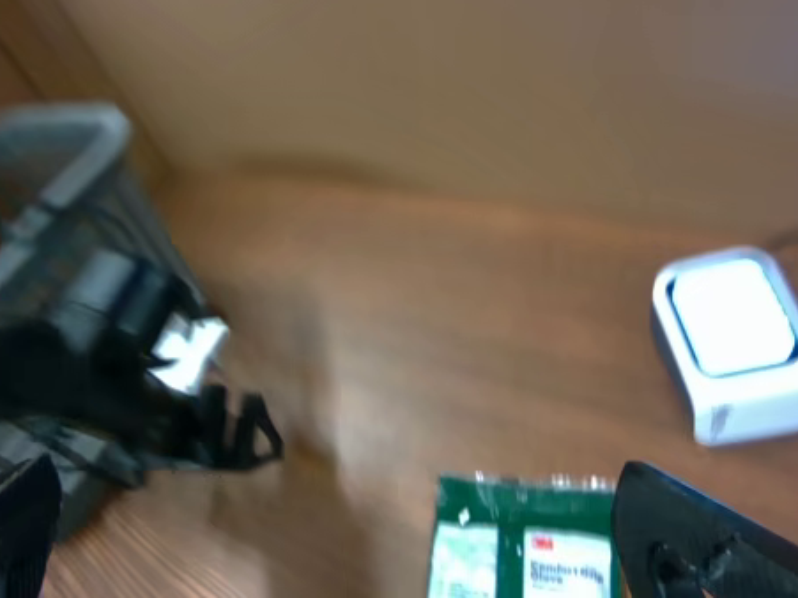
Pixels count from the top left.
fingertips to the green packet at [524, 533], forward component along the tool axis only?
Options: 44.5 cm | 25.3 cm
25.3 cm
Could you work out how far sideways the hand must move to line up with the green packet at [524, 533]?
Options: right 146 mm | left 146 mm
right 146 mm
